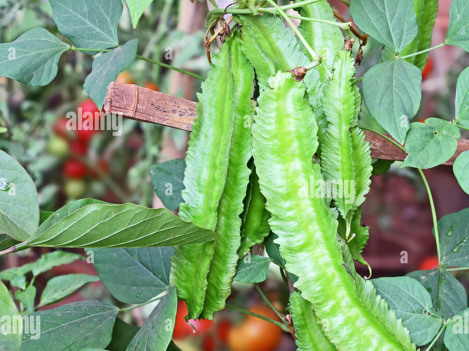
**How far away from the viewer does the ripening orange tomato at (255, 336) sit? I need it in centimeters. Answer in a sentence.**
Measured from the camera, the ripening orange tomato at (255, 336) is 74.5 centimeters away.

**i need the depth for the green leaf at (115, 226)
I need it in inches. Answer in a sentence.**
The green leaf at (115, 226) lies at roughly 13.8 inches from the camera.

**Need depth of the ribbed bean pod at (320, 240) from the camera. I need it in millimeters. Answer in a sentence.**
From the viewpoint of this photo, the ribbed bean pod at (320, 240) is 374 millimeters away.

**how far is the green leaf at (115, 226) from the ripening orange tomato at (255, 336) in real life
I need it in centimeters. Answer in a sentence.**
The actual distance between the ripening orange tomato at (255, 336) and the green leaf at (115, 226) is close to 41.3 centimeters.

